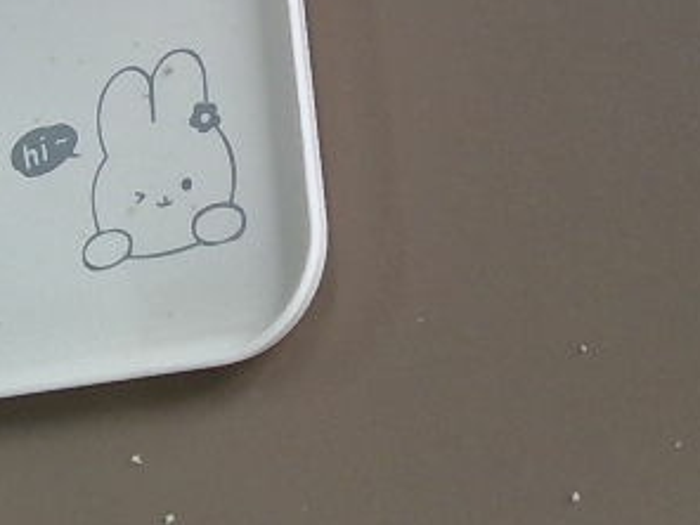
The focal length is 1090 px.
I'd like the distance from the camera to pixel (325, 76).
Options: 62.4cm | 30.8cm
30.8cm
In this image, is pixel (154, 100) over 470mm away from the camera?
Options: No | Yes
No
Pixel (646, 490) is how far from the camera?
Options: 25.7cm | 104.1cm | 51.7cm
25.7cm
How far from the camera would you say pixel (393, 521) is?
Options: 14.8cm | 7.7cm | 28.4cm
28.4cm
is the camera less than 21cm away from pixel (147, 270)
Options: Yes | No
No
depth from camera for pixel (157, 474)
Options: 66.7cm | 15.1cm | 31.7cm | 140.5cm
31.7cm
